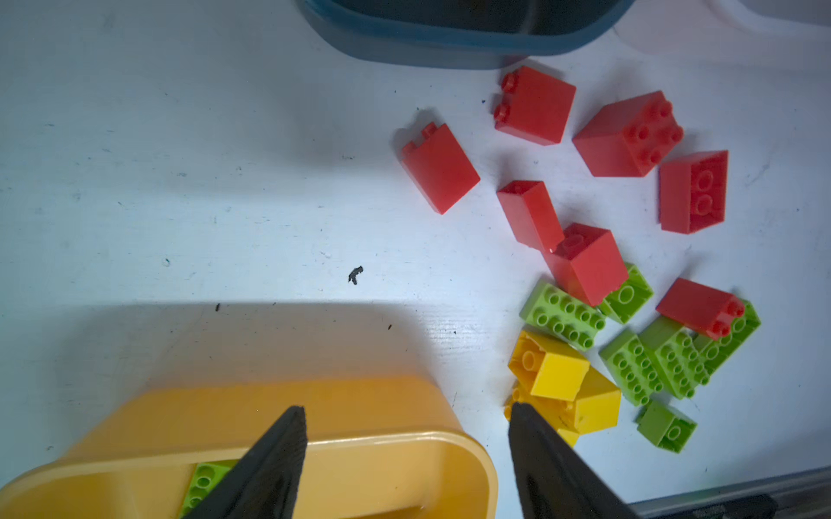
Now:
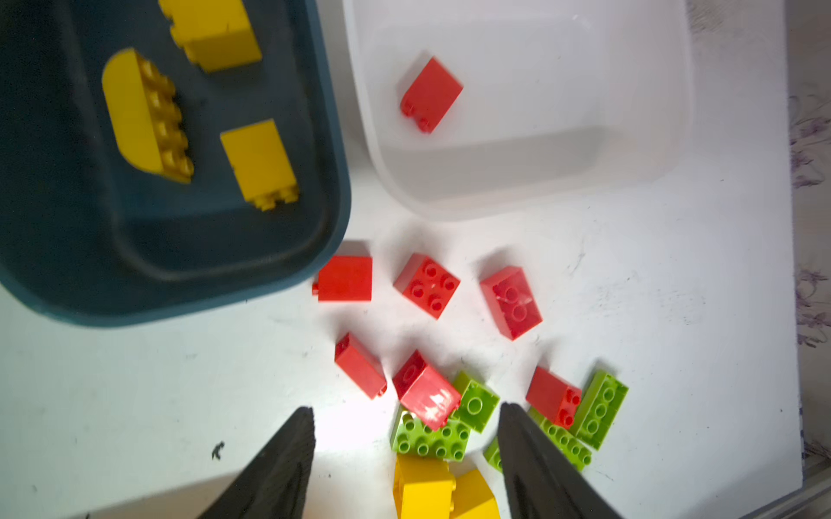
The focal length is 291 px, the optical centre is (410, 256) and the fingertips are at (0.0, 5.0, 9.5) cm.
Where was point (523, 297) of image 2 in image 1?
[714, 188]
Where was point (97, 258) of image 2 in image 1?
out of view
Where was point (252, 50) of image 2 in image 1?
out of view
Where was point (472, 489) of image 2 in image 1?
[597, 378]
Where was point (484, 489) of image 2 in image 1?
[606, 381]
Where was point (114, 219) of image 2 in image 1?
out of view
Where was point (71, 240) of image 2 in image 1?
out of view
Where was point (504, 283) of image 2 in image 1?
[703, 165]
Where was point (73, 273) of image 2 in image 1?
out of view
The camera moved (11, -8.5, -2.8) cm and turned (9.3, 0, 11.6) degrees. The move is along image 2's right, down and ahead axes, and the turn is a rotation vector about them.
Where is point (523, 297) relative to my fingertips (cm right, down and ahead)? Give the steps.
In image 1: (714, 188)
Lens distortion: small
Without the rotation = (714, 188) rotated by (-9.3, 0, -11.6) degrees = (687, 179)
Disparity in x = 687 - 523 = 164 px
Pixels from centre = 687 - 410 = 277 px
Depth = (focal length * move right - pixels from centre * move ahead) / disparity = (291 * 11 - 277 * (-2.8)) / 164 = (3201 - (-775.6)) / 164 = 3976.6 / 164 = 24.2 cm
Right of the camera ~ 9.4 cm
Down from the camera ~ 3.2 cm
From the fingertips = (right, down, depth) - fingertips = (9.4, 3.2, 24.2) - (0.0, 5.0, 9.5) = (9.4, -1.8, 14.7) cm
Would the fingertips close on that exact spot? no
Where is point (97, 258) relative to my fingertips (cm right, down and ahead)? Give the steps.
In image 1: out of view, so can't triangulate
Depth ~ 17.2 cm
Right of the camera = (x - centre x) * depth / focal length = (97 - 410) * 17.2 / 291 = -18.5 cm
Down from the camera = (y - centre y) * depth / focal length = (258 - 256) * 17.2 / 291 = 0.1 cm
From the fingertips = (right, down, depth) - fingertips = (-18.5, 0.1, 17.2) - (0.0, 5.0, 9.5) = (-18.5, -4.9, 7.7) cm
Would the fingertips close on that exact spot? no
